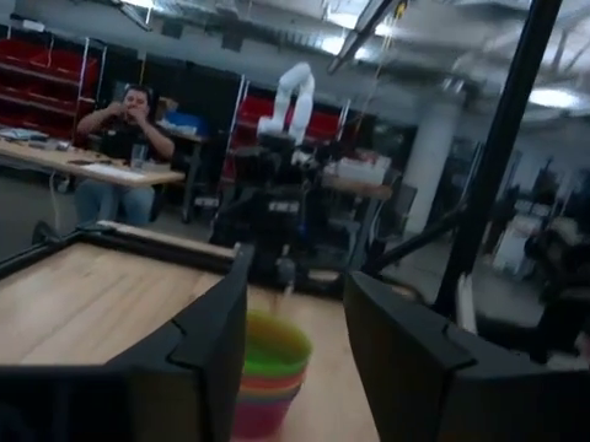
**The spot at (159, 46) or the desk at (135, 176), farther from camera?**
the spot at (159, 46)

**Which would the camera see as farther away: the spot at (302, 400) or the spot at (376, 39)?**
the spot at (376, 39)

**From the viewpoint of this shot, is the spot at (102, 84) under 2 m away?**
no

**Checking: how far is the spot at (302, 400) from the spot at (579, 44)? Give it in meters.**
4.92 m

